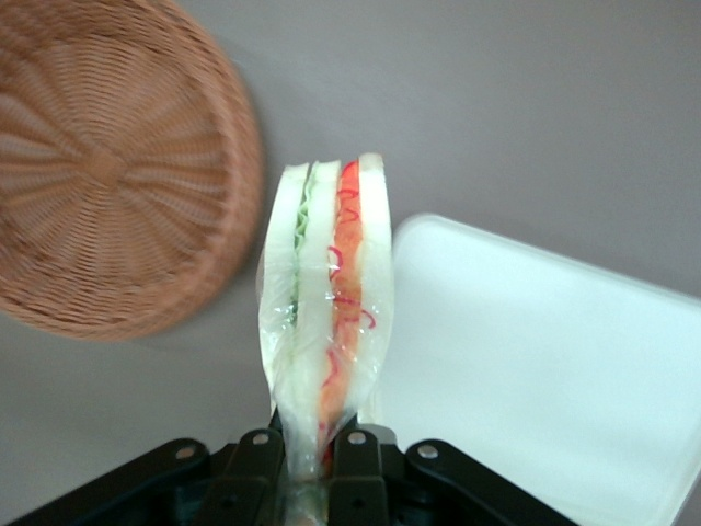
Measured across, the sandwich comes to 4.5 centimeters.
